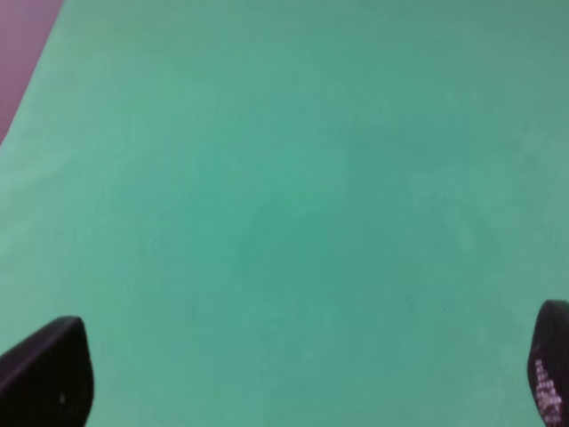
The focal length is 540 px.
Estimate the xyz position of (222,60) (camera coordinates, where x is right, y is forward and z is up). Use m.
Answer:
(-0.049, 0.436, 0.121)

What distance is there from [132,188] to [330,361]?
178 mm

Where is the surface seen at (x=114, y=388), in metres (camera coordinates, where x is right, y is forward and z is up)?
(-0.095, 0.306, -0.100)

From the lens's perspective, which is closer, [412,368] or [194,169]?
[412,368]

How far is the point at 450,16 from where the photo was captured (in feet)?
1.497

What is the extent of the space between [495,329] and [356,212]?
110 millimetres

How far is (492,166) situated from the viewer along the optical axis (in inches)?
14.88

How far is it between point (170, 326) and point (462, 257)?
0.186 metres

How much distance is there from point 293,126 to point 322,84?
1.85 inches

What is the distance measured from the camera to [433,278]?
1.104 ft

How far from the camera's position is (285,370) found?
12.19 inches

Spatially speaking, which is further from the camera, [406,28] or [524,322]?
[406,28]

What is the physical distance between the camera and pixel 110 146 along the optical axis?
39.4 centimetres

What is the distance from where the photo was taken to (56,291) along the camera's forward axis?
336 mm

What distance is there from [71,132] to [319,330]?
9.17 inches

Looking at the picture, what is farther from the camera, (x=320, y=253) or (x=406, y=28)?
(x=406, y=28)

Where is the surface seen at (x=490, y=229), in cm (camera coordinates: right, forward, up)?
(13.4, 35.3, -1.3)

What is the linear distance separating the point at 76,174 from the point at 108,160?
0.076 ft

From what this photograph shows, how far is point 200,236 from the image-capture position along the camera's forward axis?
355mm

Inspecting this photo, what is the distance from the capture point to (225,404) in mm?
301

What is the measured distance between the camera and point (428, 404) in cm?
29.9
